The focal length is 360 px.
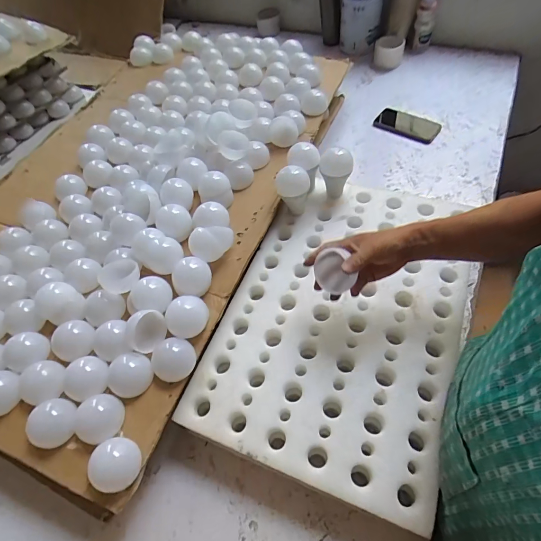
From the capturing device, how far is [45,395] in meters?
0.540

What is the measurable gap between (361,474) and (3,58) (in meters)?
1.418

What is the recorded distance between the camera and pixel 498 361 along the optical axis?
0.321 meters

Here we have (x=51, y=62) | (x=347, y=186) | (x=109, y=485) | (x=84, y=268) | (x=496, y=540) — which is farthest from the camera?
(x=51, y=62)

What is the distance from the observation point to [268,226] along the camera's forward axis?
27.71 inches

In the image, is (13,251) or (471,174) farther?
(471,174)

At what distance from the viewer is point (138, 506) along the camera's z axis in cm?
54.8

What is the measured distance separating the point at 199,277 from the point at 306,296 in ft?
0.622

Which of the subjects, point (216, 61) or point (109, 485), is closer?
point (109, 485)

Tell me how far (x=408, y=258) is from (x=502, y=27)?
3.767 feet

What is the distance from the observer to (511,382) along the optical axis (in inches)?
11.84

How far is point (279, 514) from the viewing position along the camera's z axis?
1.724 feet

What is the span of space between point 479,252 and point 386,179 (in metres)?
0.446

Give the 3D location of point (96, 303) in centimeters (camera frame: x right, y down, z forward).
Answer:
(-29.4, 5.6, 60.8)

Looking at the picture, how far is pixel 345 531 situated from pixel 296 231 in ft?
1.611

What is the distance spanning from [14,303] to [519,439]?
0.727 metres

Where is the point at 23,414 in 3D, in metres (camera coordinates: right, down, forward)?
(-0.365, 0.213, 0.532)

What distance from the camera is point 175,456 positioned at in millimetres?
584

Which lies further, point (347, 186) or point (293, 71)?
point (293, 71)

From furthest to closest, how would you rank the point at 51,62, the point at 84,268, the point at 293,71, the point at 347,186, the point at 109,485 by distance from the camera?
1. the point at 51,62
2. the point at 293,71
3. the point at 347,186
4. the point at 84,268
5. the point at 109,485

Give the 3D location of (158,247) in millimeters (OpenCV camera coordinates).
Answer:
(-194, -40, 626)

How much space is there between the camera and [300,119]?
862 millimetres

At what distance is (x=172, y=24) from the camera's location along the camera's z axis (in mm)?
1477
